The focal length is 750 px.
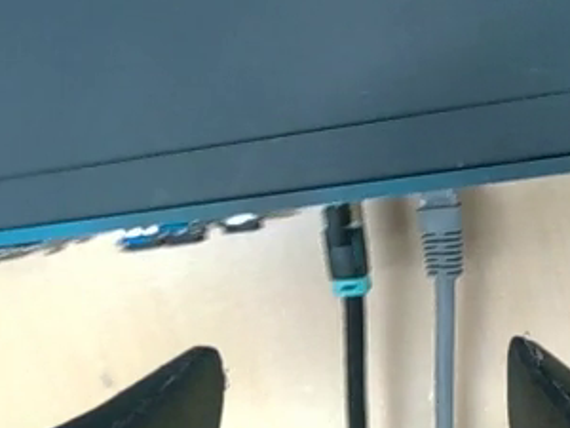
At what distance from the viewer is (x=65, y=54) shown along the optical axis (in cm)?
23.6

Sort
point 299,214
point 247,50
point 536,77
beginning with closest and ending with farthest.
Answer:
point 536,77
point 247,50
point 299,214

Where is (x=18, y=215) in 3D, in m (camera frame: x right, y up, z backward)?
(-0.083, -0.001, -0.250)

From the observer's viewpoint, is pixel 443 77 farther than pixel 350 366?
No

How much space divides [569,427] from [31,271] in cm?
25.0

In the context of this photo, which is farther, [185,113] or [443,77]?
[185,113]

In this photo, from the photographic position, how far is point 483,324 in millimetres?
247

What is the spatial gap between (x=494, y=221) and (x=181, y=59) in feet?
0.358

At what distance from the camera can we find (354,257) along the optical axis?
0.746 ft

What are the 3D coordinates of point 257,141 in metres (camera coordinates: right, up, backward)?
(-0.007, 0.020, -0.219)

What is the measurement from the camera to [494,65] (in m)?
0.193

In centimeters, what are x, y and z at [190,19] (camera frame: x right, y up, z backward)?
(-2.6, 5.4, -22.1)

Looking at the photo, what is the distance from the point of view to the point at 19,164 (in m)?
0.248

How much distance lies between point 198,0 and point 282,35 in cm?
2.6

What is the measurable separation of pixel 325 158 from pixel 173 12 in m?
0.060

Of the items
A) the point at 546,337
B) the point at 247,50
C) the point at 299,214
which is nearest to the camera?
the point at 247,50

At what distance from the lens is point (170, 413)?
0.115 m

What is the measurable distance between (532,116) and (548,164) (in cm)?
1.3

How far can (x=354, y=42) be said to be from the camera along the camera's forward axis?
0.205 metres

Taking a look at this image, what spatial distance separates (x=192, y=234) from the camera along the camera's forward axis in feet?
0.803

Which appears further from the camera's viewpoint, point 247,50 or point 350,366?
point 350,366

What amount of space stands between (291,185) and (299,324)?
71mm

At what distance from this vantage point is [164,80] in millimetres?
226
